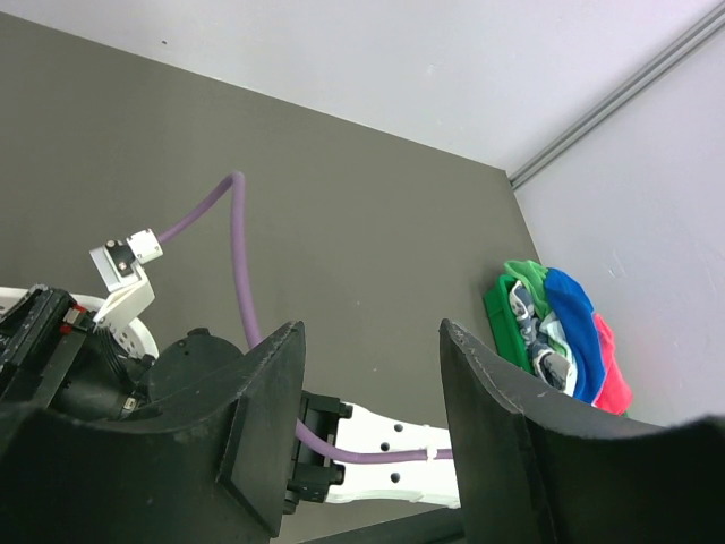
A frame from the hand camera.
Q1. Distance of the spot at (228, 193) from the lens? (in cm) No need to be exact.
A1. 65 cm

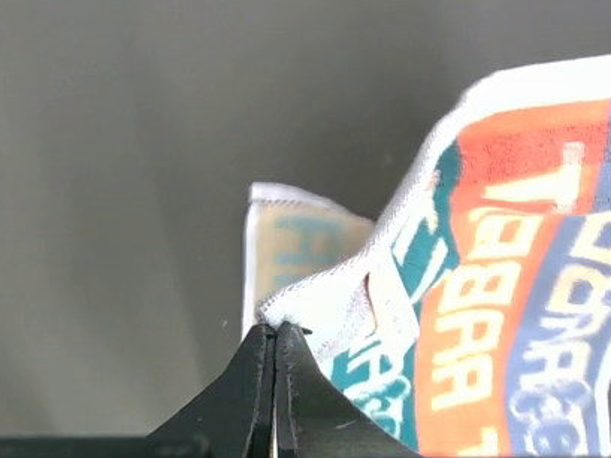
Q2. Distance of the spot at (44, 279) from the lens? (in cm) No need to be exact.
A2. 34 cm

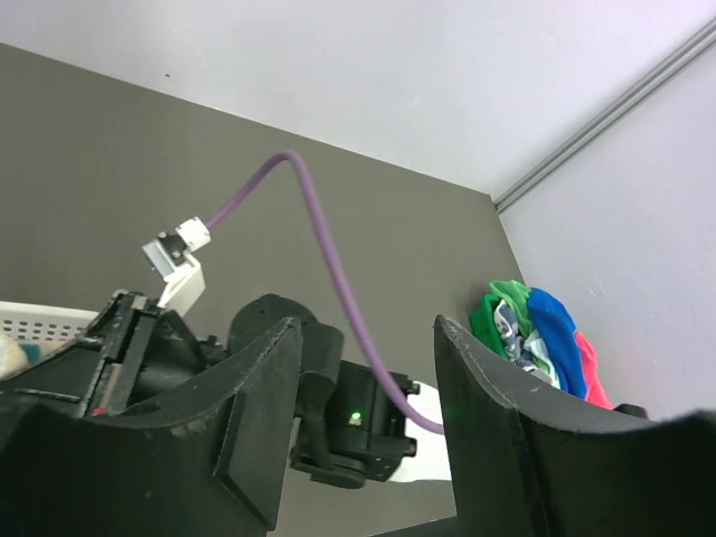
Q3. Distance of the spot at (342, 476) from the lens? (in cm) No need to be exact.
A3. 30 cm

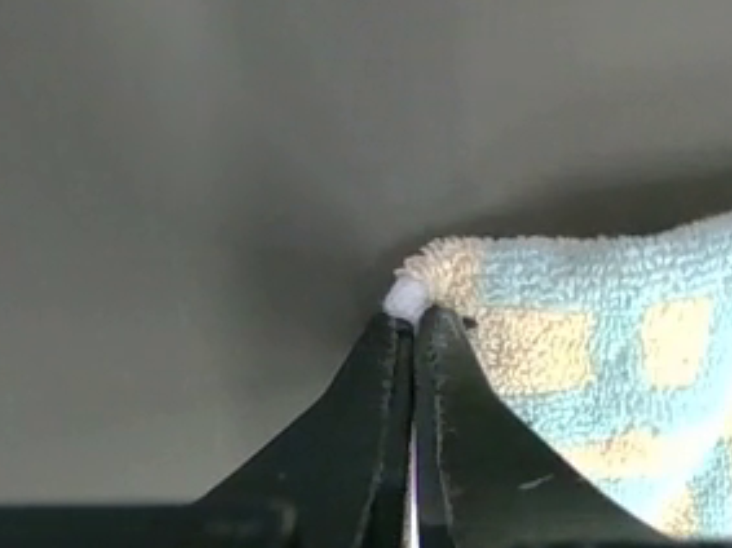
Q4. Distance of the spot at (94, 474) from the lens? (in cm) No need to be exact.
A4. 15 cm

